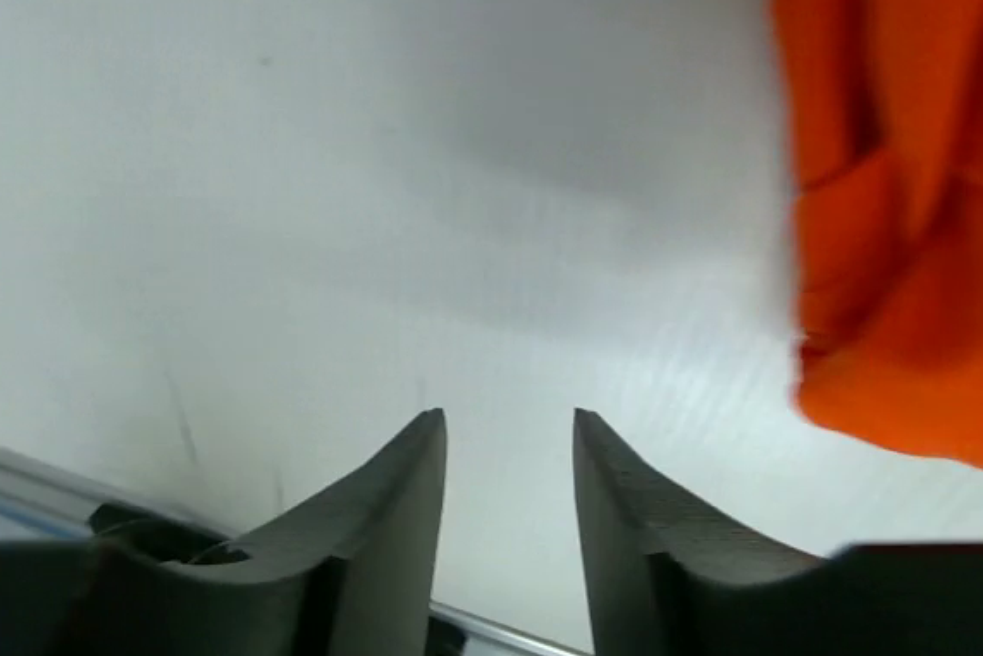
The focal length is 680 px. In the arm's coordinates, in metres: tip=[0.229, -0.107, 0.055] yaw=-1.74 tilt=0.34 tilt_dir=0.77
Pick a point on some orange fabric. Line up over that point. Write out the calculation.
Orange fabric: at (918, 28)
Where the gripper would land: (558, 302)
Error right in the image ≈ 0.061 m
Error up in the image ≈ 0.079 m
Image right, in the arm's axes = (cos(yaw), sin(yaw)) = (cos(-1.74), sin(-1.74)) = (-0.168, -0.986)
Image up, in the arm's axes = (-sin(yaw), cos(yaw)) = (0.986, -0.168)
Move = error right * image right + error up * image up = 0.061 * (-0.168, -0.986) + 0.079 * (0.986, -0.168) = (0.068, -0.073) m
Target = tip + move = (0.229, -0.107) + (0.068, -0.073) = (0.297, -0.180) m
Distance to move = sqrt(0.068^2 + (-0.073)^2) = 0.100 m
Lined up before moving (within 0.02 m)? 0.100 >= 0.02, so no
